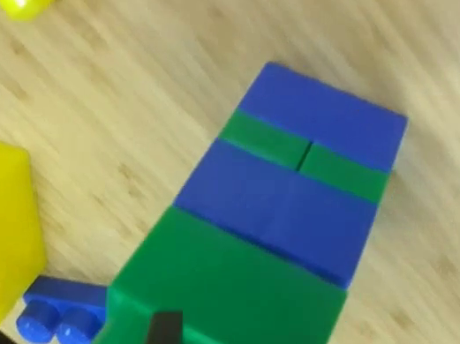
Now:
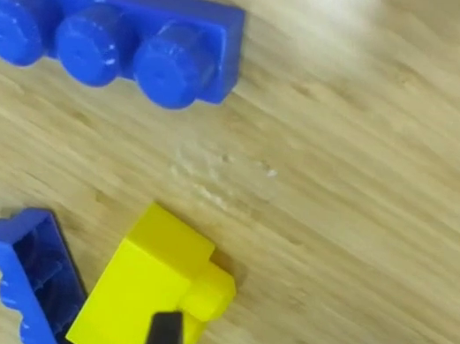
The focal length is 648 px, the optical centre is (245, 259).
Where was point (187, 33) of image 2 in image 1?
out of view
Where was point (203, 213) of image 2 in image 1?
out of view
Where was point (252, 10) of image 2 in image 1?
out of view
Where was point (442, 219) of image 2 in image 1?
out of view
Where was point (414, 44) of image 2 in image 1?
out of view
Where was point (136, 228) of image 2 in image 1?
out of view
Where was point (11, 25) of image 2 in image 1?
out of view
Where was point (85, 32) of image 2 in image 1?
out of view
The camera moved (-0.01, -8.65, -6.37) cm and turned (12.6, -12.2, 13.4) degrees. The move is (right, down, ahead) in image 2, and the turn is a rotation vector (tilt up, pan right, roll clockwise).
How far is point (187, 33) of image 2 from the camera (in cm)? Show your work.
Same point in image 1: out of view, so can't triangulate
Depth by eye: about 23.7 cm
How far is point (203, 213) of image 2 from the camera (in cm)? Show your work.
Same point in image 1: out of view, so can't triangulate
Depth by eye: about 31.4 cm
